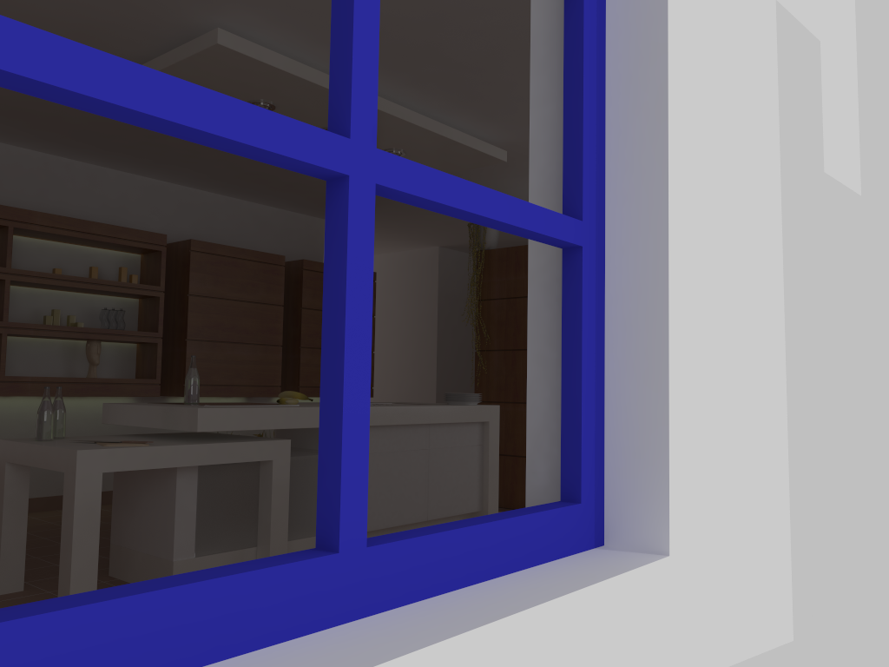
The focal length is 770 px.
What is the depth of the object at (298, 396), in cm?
412.1
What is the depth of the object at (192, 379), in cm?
367.8
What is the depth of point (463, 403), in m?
4.818
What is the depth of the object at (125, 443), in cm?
318.6
